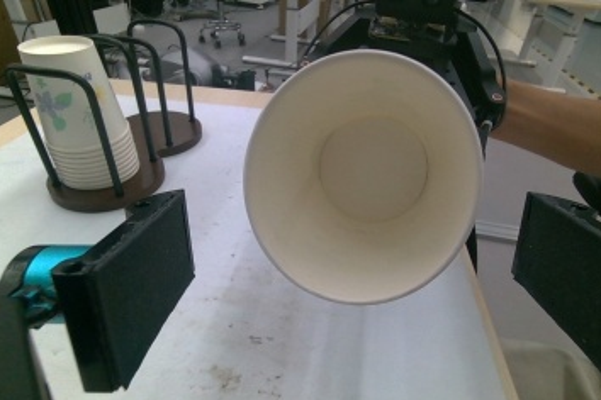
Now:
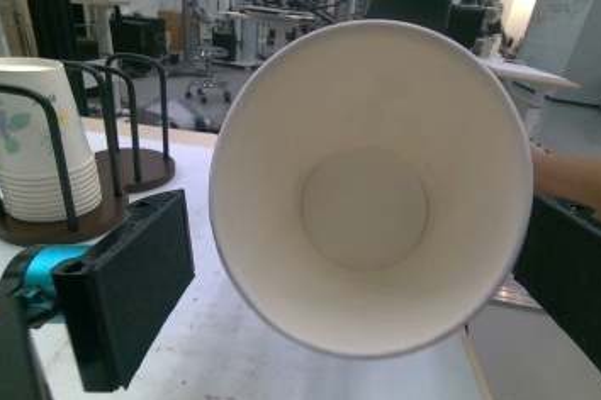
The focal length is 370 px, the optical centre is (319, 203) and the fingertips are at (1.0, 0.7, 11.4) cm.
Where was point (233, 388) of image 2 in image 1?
[272, 330]
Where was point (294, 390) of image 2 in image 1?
[323, 331]
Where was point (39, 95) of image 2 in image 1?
[77, 76]
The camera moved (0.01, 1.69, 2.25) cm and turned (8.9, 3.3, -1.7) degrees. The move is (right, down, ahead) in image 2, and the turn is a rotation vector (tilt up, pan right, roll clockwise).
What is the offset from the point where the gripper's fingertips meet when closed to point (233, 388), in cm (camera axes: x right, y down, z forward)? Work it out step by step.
Same point in image 1: (272, 330)
Lens distortion: small, but there's too little parallax to triangulate reliably
Depth by eye ~ 21.4 cm
Right of the camera ~ -5.0 cm
Down from the camera ~ 10.9 cm
Offset = (right, down, depth) - fingertips = (-5.0, 10.9, 21.4) - (1.0, 0.7, 11.4) = (-6.0, 10.2, 10.0) cm
Between the fingers? no
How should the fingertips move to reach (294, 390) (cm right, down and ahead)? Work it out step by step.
Same point in image 1: (323, 331)
Lens distortion: small, but there's too little parallax to triangulate reliably
Depth by eye ~ 21.8 cm
Right of the camera ~ -1.5 cm
Down from the camera ~ 11.2 cm
Offset = (right, down, depth) - fingertips = (-1.5, 11.2, 21.8) - (1.0, 0.7, 11.4) = (-2.5, 10.5, 10.4) cm
Between the fingers? no
